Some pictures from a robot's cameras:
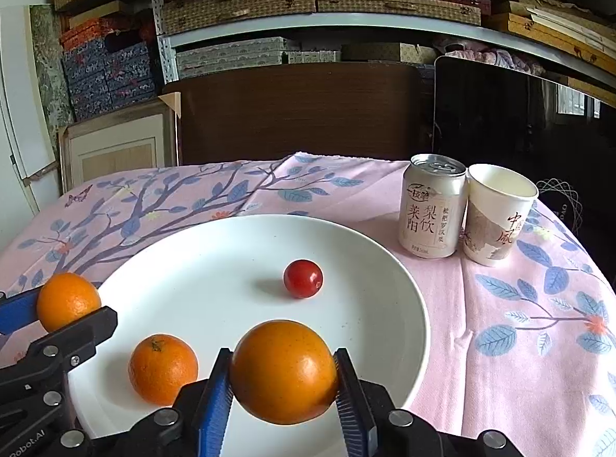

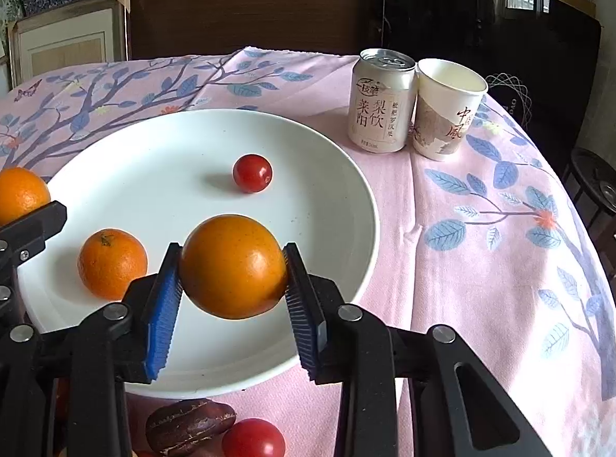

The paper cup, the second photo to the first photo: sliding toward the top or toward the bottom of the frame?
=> Toward the bottom.
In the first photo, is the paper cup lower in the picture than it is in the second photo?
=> Yes.
